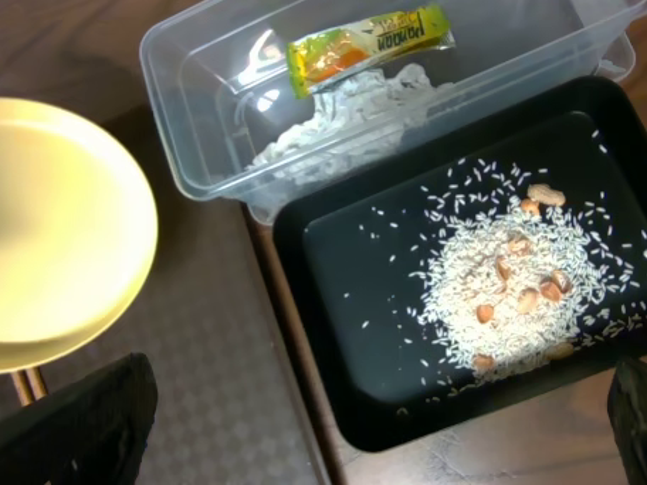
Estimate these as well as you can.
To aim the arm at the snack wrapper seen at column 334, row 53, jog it 1.4 inches to the left and 1.8 inches up.
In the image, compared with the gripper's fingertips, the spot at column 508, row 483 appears lower.
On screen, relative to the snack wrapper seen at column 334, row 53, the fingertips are lower.
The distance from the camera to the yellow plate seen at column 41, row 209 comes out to 13.9 inches.
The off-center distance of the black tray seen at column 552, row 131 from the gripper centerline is 5.4 inches to the right.
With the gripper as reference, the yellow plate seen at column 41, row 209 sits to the left.
